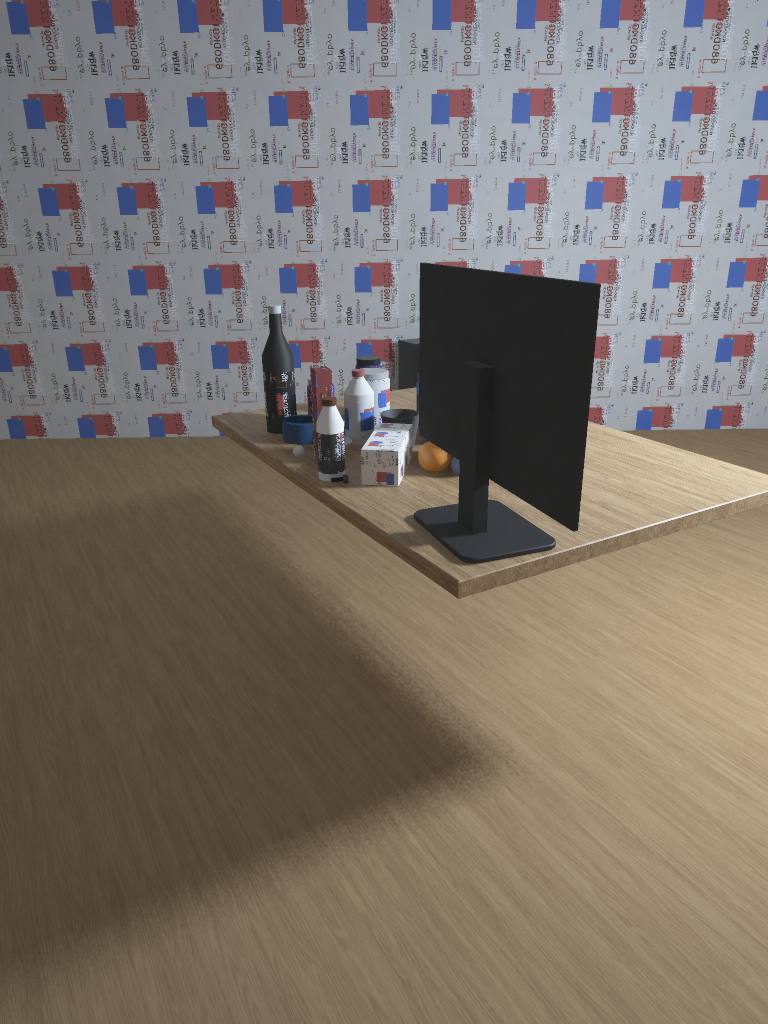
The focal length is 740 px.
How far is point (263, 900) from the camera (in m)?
1.324
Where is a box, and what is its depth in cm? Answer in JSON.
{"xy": [386, 454], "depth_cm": 142.4}
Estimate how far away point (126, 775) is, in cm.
162.6
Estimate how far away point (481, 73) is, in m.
3.512
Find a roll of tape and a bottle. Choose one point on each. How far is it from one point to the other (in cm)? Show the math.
Roll of tape: pixel (298, 431), depth: about 170.7 cm
Bottle: pixel (358, 409), depth: about 167.9 cm
Difference across the image: about 14.8 cm
Depth difference = 170.7 - 167.9 = 2.8 cm
Distance = sqrt(difference across the image^2 + depth difference^2) = sqrt(14.8^2 + 2.8^2) = 15.1 cm
